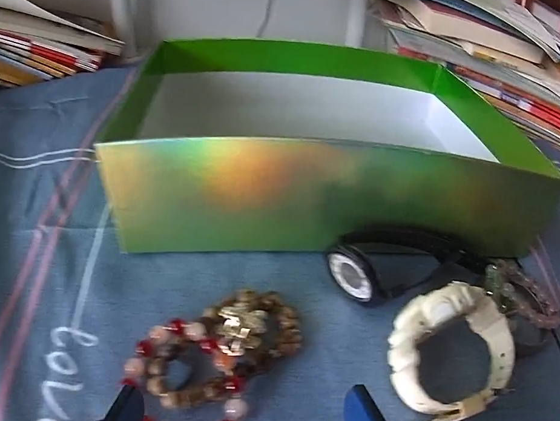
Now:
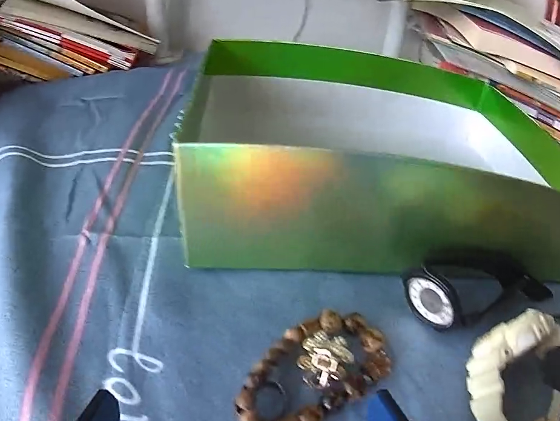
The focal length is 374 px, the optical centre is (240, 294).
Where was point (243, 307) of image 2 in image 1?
[171, 287]
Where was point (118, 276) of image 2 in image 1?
[66, 263]
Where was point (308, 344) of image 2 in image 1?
[222, 322]
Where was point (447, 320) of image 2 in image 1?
[367, 294]
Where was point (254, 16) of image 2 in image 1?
[219, 12]
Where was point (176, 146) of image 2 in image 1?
[102, 144]
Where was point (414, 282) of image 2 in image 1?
[333, 259]
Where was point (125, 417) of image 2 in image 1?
[62, 385]
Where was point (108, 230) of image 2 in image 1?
[61, 224]
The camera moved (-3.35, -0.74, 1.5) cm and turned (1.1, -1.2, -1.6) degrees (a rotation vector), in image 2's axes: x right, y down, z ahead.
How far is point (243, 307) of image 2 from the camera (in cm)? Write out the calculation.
Same point in image 1: (171, 287)
Lens distortion: small
With the camera's turn undone = (171, 287) rotated by (-1.1, 1.2, 1.6) degrees = (179, 292)
Shift in x = 179 - 243 = -64 px
Pixels from centre = 179 - 240 = -61 px
Depth = (focal length * move right - pixels from centre * move ahead) / shift = (374 * (-3.35) - (-61) * 1.5) / (-64) = (-1252.9 - (-91.5)) / (-64) = -1161.4 / (-64) = 18.1 cm
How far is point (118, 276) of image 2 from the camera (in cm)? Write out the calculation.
Same point in image 1: (66, 263)
Lens distortion: too large to triangulate
Depth by eye ~ 19.0 cm
